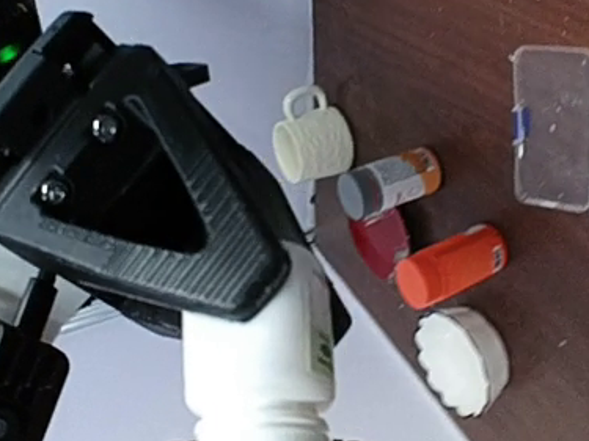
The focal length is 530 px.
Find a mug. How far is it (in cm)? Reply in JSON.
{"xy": [314, 146], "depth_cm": 71.4}
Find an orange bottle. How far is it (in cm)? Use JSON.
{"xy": [451, 266], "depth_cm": 46.9}
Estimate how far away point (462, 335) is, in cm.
53.3
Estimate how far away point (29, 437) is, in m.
0.144
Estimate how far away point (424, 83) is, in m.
0.541
